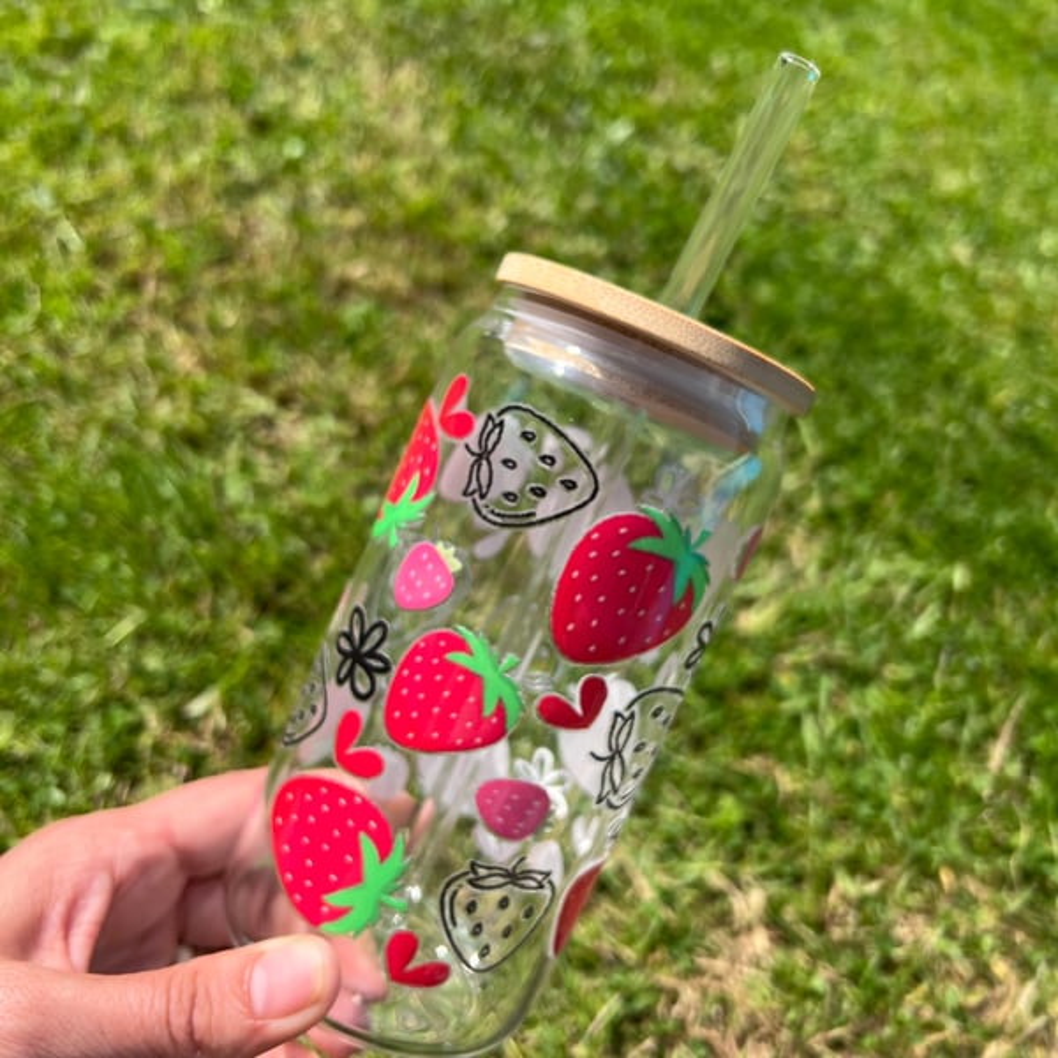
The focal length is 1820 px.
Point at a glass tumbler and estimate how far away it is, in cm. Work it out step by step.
Pixel: (510, 649)
Opposite edges: (348, 1030), (658, 311)
Span in the image = √((658 - 348)² + (1030 - 311)²) = 783 px
Physical span ≈ 16.4 cm
Distance = focal length × physical span / span in the image = 1820 × 16.4 / 783 = 38.1 cm
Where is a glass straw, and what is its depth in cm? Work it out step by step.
Pixel: (739, 182)
Opposite edges: (676, 309), (803, 59)
Span in the image = √((803 - 676)² + (309 - 59)²) = 280 px
Physical span ≈ 5.6 cm
Distance = focal length × physical span / span in the image = 1820 × 5.6 / 280 = 36.4 cm
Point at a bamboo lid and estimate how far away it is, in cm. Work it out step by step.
Pixel: (658, 328)
Opposite edges: (506, 258), (813, 395)
Span in the image = √((813 - 506)² + (395 - 258)²) = 336 px
Physical span ≈ 6.3 cm
Distance = focal length × physical span / span in the image = 1820 × 6.3 / 336 = 34.1 cm
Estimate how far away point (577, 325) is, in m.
0.358
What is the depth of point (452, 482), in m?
0.377
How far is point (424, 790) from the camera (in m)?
0.394
